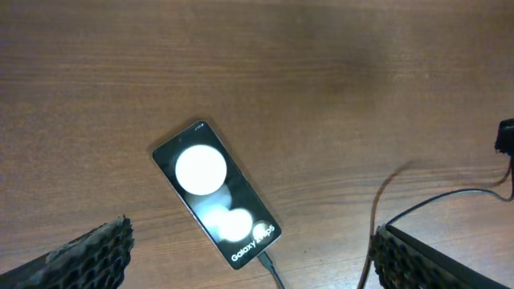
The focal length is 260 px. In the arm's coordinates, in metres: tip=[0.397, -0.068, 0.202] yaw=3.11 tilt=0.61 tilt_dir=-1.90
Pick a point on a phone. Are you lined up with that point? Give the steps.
Phone: at (214, 193)
Where the gripper would land if lowered straight down: (218, 196)
Offset right in the picture ~ -0.004 m
Offset up in the picture ~ 0.004 m
Picture right, in the arm's axes = (cos(yaw), sin(yaw)) = (cos(3.11), sin(3.11)) = (-1.000, 0.032)
Picture up, in the arm's axes = (-sin(yaw), cos(yaw)) = (-0.032, -1.000)
Move = offset right * picture right + offset up * picture up = -0.004 * (-1.000, 0.032) + 0.004 * (-0.032, -1.000) = (0.004, -0.004) m
Target = tip + move = (0.397, -0.068) + (0.004, -0.004) = (0.401, -0.072) m
Distance to move = sqrt(0.004**2 + (-0.004)**2) = 0.006 m
Lined up (within 0.02 m)? 0.006 < 0.02, so yes
